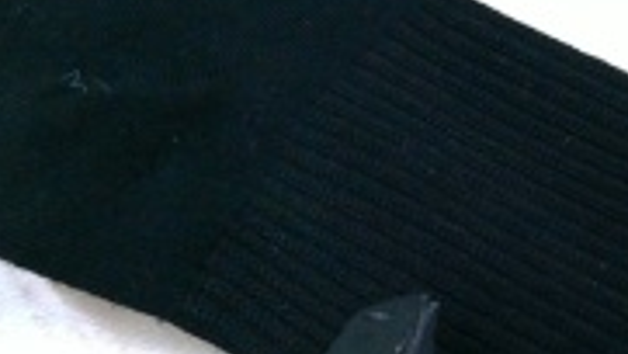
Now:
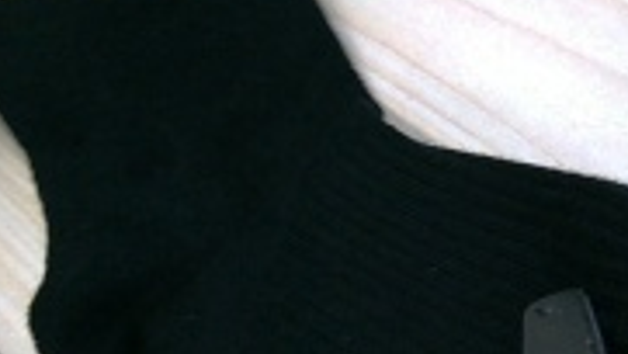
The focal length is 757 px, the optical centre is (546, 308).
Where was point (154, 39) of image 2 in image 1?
out of view
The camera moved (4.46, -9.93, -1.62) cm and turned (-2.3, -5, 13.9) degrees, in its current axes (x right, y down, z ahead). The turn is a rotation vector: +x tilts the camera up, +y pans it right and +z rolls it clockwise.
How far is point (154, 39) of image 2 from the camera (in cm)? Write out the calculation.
Same point in image 1: out of view, so can't triangulate
Estimated depth: about 18.4 cm
